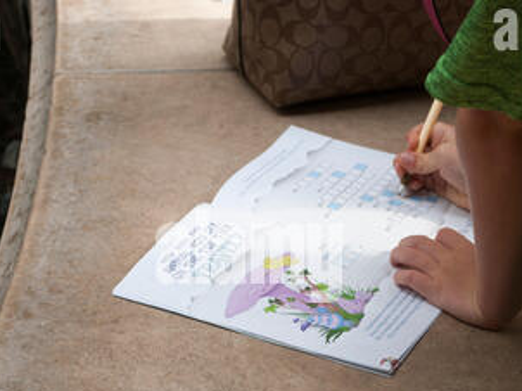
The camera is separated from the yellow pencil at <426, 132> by 120.3 centimetres.
